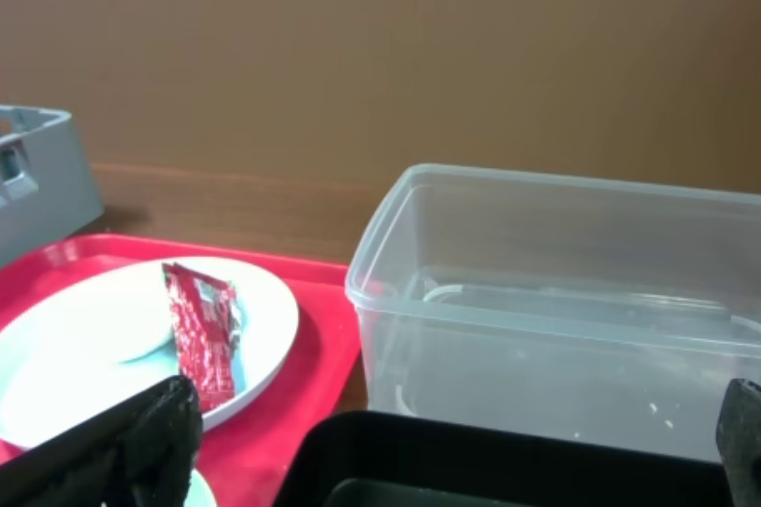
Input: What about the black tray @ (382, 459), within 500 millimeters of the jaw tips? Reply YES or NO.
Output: YES
